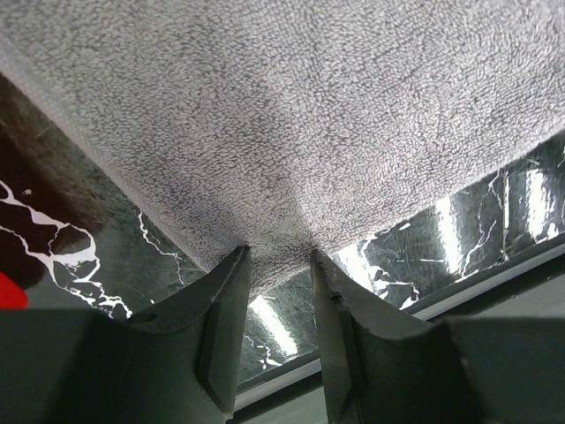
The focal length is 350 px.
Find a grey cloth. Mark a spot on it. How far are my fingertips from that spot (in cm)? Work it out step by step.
Where the fingertips would meet: pixel (279, 260), depth: about 14.9 cm
Grey cloth: pixel (285, 127), depth: about 12.0 cm
Forward = object depth - fingertip depth = 12.0 - 14.9 = -2.9 cm
Right of the fingertips: about 0.3 cm
Down from the fingertips: about -5.0 cm
Total distance = sqrt(forward^2 + right^2 + down^2) = sqrt((-2.9)^2 + 0.3^2 + (-5.0)^2) = 5.8 cm
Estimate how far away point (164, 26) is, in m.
0.10
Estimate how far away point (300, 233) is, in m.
0.15
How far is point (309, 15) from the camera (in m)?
0.10
